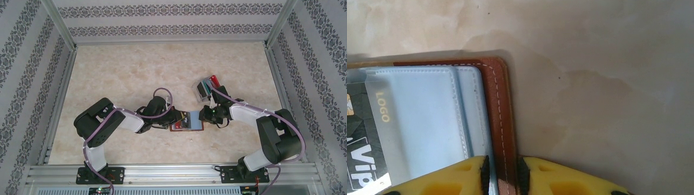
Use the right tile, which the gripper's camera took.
viewer distance to the holder at (x=498, y=94) ... 8.6 cm.
fingertip-to-holder at (x=498, y=94) lateral offset ... 0.3 cm to the left.
the holder at (x=498, y=94) vertical displacement from end effector boresight, wrist camera ... 3.0 cm up.
